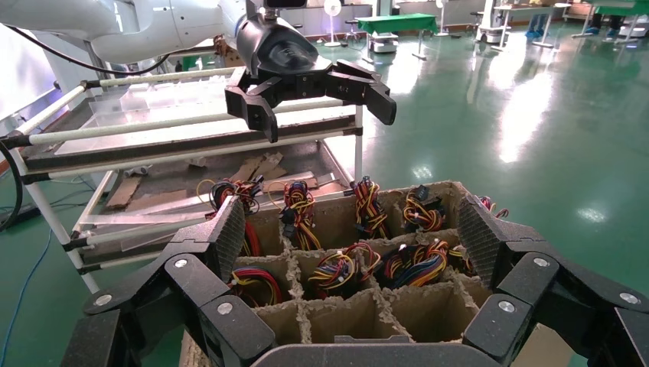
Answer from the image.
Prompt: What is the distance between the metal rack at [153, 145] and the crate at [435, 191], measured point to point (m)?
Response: 0.878

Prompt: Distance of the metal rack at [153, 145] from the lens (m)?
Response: 1.030

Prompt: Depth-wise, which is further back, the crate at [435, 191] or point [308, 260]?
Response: crate at [435, 191]

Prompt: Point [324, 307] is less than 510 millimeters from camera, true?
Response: yes

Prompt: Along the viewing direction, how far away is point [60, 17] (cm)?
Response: 40.8

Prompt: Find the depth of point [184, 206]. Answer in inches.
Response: 53.1

